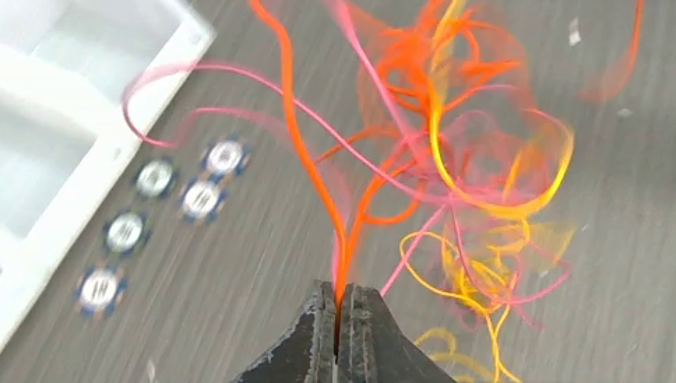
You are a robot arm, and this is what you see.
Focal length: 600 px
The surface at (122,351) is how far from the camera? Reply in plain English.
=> 442 mm, roughly.
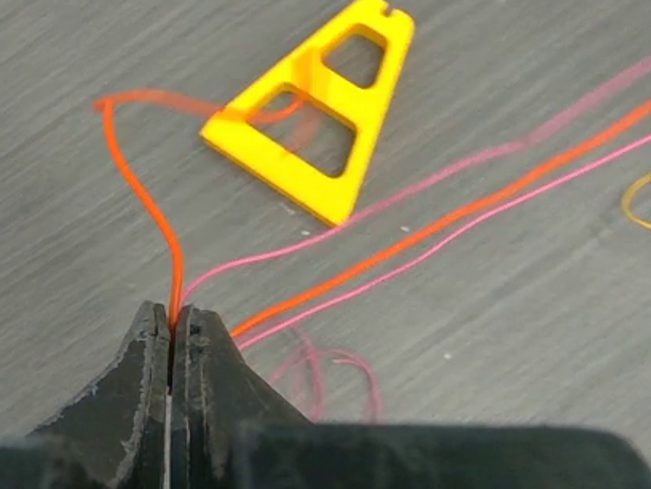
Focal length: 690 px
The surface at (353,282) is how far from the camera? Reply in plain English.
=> 399 mm, roughly.
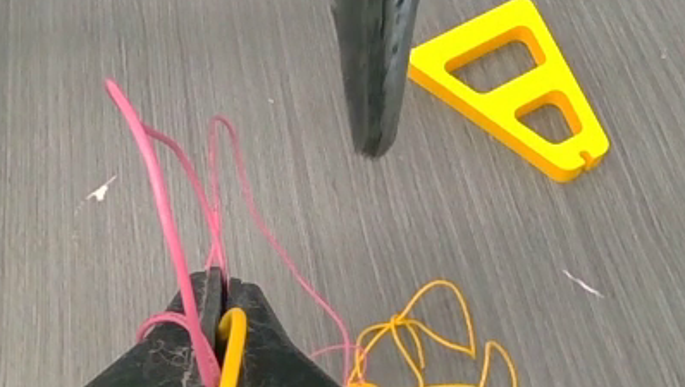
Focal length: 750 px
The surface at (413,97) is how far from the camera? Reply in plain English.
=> 502 mm, roughly.
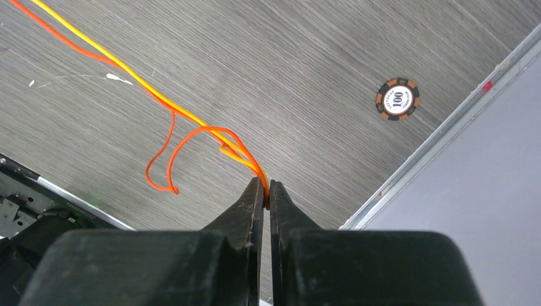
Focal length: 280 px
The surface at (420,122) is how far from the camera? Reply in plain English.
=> 272 mm, roughly.
